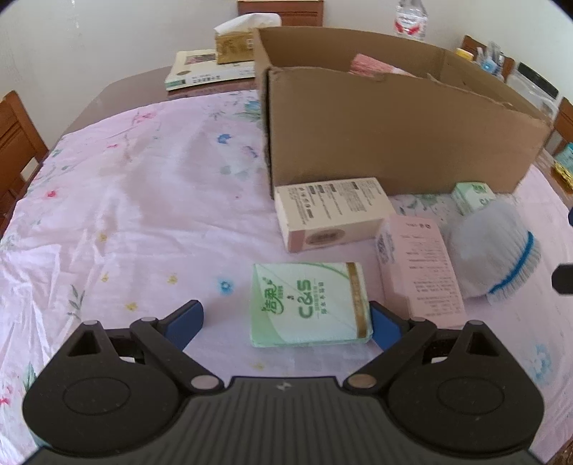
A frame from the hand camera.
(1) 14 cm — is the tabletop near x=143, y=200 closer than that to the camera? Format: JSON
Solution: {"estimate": false}
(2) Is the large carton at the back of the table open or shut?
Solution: Open at the top.
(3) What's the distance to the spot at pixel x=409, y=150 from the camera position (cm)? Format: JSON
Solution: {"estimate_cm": 17.2}
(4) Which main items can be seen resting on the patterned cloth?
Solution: A large carton, several small packages and a rounded grey object with a blue band.
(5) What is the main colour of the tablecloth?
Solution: The tablecloth is mainly white.
